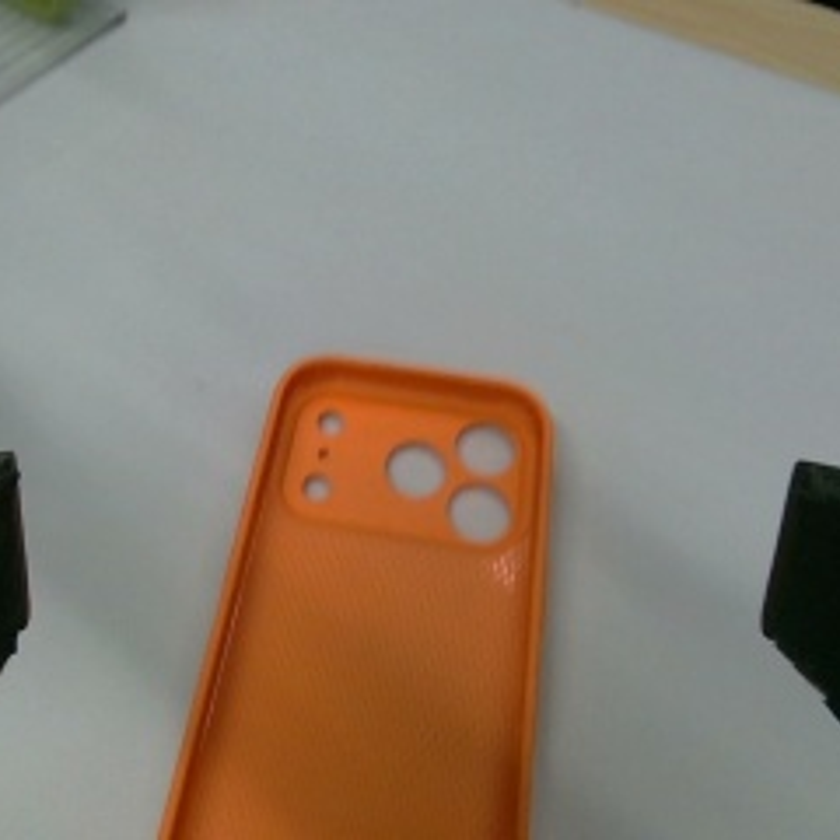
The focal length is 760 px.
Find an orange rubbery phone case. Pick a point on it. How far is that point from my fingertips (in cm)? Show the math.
Where the fingertips would meet: pixel (378, 464), depth ≈ 11.2 cm
Orange rubbery phone case: pixel (362, 712), depth ≈ 17.5 cm
Ahead = object depth − fingertip depth = 17.5 − 11.2 = 6.3 cm
Right of the fingertips ≈ 0.1 cm
Down from the fingertips ≈ 6.1 cm
Total distance = √(ahead² + right² + down²) = √(6.3² + 0.1² + 6.1²) = 8.8 cm
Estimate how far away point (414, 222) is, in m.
0.259
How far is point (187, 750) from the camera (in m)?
0.169
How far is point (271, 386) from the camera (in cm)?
22.6
